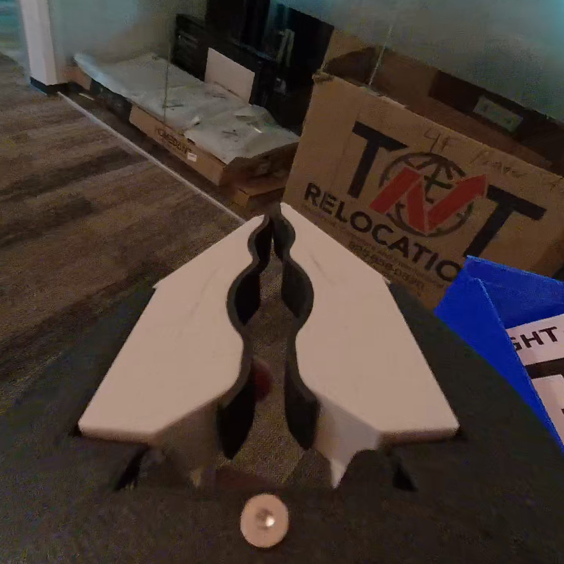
Q1. Is the spot at (388, 77) less than 2 meters from the camera? (yes/no)
A1. yes

Q2. In the actual world, the spot at (289, 371) is how far from the spot at (77, 79)? Reply in plain English.
A2. A straight line from the spot at (289, 371) to the spot at (77, 79) would be 2.80 meters long.

Q3. What depth does the camera see the spot at (211, 198) at? Reply in plain English.
A3. Looking through the camera, the spot at (211, 198) is about 2.00 meters away.

Q4. Of the two, the spot at (464, 64) and the spot at (77, 79), which one is farther back? Reply in plain English.
A4. Comparing the spot at (464, 64) with the spot at (77, 79), the object at greater depth is the spot at (77, 79).

Q5. How much further from the lens than the spot at (289, 371) is the spot at (117, 107)? Reply in plain English.
A5. From the camera, the spot at (117, 107) is more distant than the spot at (289, 371) by 2.07 meters.

